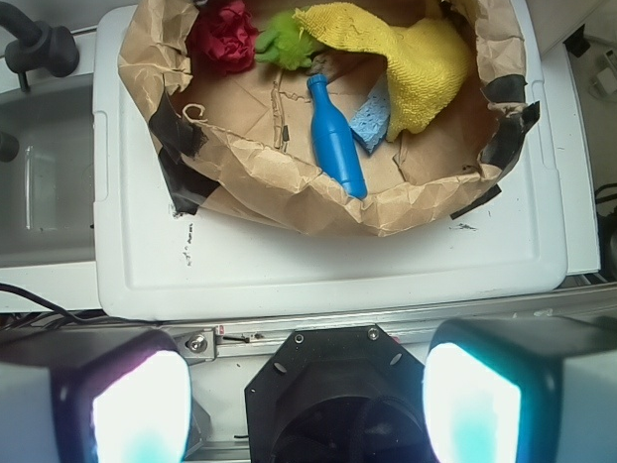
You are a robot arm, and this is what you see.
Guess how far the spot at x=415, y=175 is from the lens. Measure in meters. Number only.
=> 0.281
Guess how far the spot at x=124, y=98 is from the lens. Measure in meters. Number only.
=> 0.306
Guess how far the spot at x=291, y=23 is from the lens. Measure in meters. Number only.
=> 0.258
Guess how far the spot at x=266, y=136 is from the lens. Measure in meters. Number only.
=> 0.285
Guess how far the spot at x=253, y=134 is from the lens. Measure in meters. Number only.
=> 0.284
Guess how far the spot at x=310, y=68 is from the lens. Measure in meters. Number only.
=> 0.285
